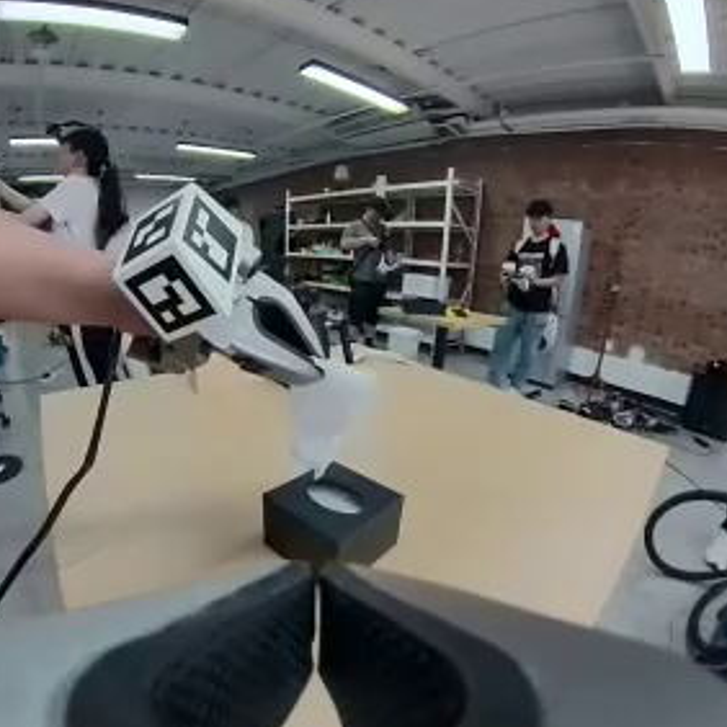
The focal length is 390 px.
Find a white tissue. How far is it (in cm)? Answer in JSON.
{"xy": [328, 408], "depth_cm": 35.8}
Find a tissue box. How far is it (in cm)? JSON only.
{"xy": [305, 532], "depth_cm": 37.2}
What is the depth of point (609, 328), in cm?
317.4
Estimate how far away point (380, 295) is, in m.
3.56
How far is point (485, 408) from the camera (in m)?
0.85
